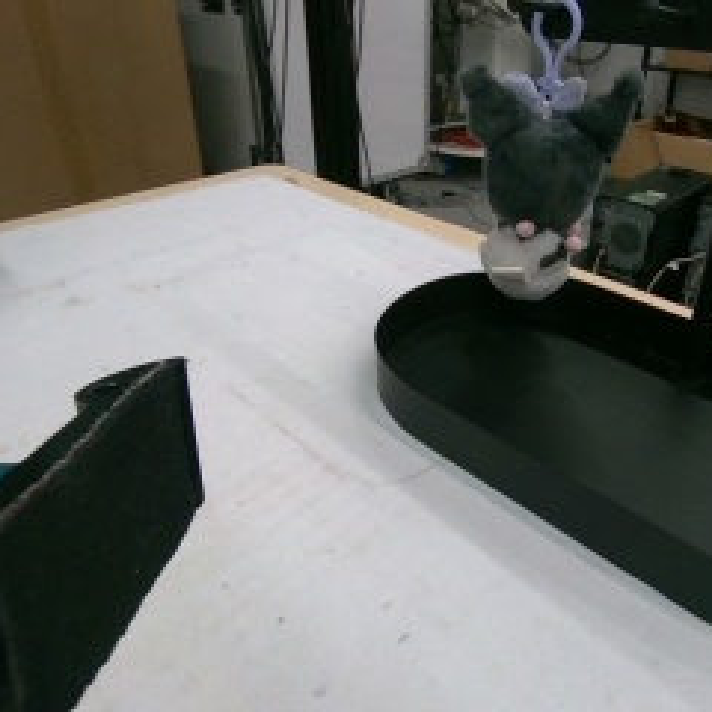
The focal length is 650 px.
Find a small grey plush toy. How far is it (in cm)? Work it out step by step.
Position in the image: (550, 140)
Edge pixels: (543, 296), (550, 103)
Span in pixels = √((550 - 543)² + (296 - 103)²) = 193 px
True span ≈ 10.2 cm
Distance from the camera = focal length · true span / span in pixels = 650 · 10.2 / 193 = 34.4 cm
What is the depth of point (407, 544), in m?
0.260
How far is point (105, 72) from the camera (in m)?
1.820
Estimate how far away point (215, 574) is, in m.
0.246
